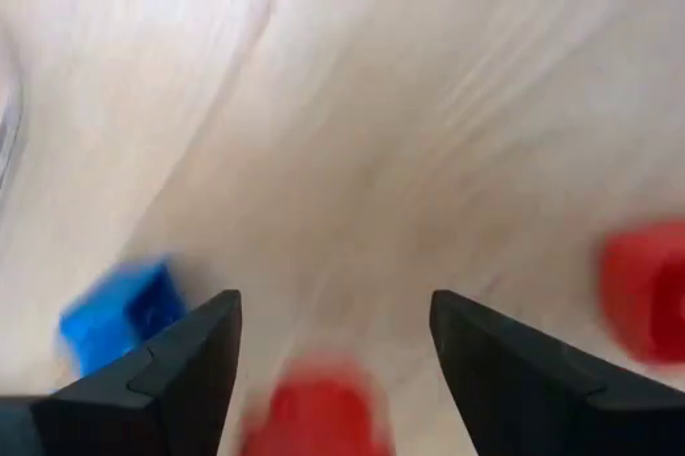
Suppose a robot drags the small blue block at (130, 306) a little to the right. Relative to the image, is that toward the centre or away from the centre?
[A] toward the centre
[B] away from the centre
A
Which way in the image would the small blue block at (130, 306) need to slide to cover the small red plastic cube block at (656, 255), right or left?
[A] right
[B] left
A
